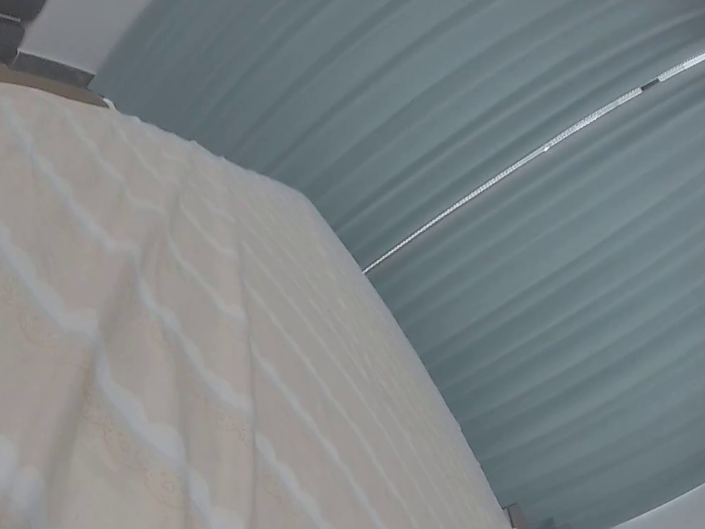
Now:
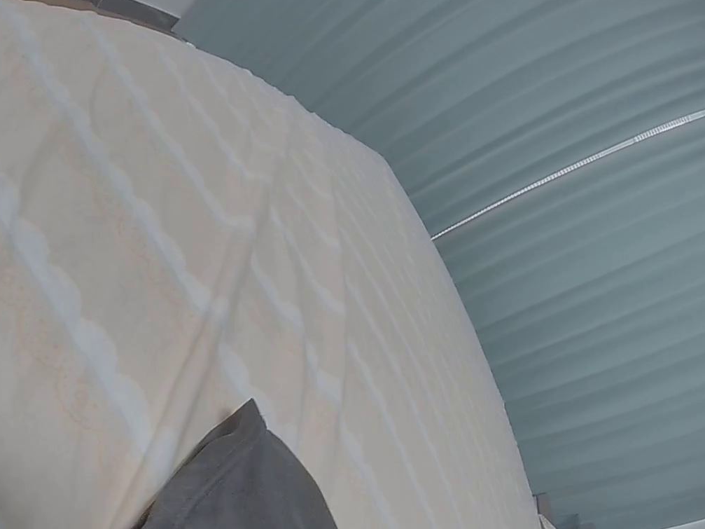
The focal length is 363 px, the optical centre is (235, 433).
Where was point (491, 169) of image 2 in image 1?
[419, 190]
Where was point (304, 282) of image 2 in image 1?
[187, 379]
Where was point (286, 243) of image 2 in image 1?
[162, 328]
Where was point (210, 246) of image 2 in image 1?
[26, 371]
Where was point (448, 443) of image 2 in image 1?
[407, 513]
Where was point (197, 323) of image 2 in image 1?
out of view
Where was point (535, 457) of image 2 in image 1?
[502, 469]
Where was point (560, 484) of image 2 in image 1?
[531, 491]
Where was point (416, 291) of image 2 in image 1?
[353, 336]
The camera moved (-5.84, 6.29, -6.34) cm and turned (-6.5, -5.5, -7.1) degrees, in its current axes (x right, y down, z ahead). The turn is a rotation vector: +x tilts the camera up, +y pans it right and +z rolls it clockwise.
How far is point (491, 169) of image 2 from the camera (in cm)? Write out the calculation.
In image 1: (419, 190)
Lens distortion: too large to triangulate
Depth ≈ 100.2 cm
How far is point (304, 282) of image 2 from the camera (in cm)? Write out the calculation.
In image 1: (187, 379)
Lens distortion: too large to triangulate
Depth ≈ 28.2 cm
